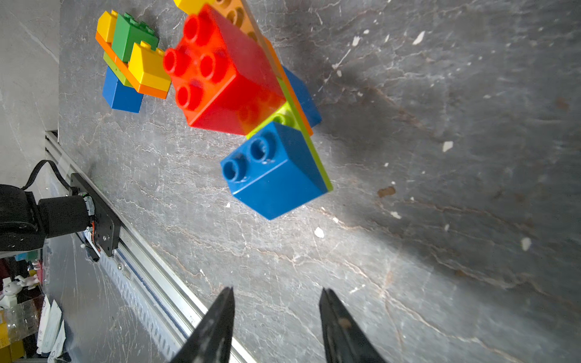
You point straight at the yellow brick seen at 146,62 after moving 14.5 centimeters to the left and 9.8 centimeters up.
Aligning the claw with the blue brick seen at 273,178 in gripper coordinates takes 0.3 centimeters to the left and 5.3 centimeters up.
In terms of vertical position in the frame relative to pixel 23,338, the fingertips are further up.
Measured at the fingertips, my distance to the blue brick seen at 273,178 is 5.4 centimeters.
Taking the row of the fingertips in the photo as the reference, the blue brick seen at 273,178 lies above it.
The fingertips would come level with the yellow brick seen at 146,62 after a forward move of 18.5 centimeters.
